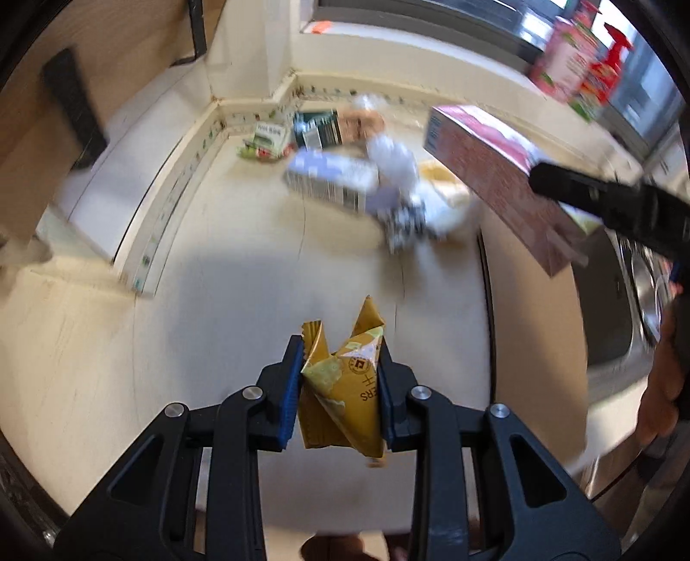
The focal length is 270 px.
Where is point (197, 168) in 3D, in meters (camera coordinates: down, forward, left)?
(-0.126, 0.264, 0.169)

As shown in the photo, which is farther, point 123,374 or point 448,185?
point 448,185

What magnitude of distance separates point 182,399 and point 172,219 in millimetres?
179

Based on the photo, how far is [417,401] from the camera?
7.5cm

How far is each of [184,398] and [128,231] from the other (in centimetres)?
15.9

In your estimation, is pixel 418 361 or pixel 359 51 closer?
pixel 418 361

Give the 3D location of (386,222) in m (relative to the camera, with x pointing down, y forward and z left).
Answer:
(-0.052, 0.254, -0.044)

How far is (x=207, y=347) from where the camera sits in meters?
0.200

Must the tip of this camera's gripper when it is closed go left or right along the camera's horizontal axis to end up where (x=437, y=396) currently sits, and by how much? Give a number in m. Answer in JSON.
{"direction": "right", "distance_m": 0.032}

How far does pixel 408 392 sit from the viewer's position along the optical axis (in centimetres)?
8.0

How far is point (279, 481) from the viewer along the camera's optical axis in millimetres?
160

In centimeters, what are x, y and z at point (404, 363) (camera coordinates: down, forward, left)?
(7.2, 21.0, -5.3)

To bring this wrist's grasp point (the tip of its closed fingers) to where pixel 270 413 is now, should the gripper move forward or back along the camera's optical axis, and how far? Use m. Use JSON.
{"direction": "back", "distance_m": 0.057}

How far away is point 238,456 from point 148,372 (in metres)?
0.201

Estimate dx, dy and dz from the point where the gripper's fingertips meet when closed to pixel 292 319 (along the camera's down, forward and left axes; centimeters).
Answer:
(0.1, 8.7, 4.0)

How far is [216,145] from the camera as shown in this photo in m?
0.287

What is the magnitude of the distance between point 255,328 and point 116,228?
0.529 feet

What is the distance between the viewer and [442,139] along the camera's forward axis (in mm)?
183

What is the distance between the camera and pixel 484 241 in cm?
26.4

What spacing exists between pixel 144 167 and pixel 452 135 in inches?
10.91

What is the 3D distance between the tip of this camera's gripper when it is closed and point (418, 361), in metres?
0.110

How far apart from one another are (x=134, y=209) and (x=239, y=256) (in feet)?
0.394

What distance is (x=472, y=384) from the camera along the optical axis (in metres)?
0.205

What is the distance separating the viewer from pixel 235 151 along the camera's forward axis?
0.949 feet
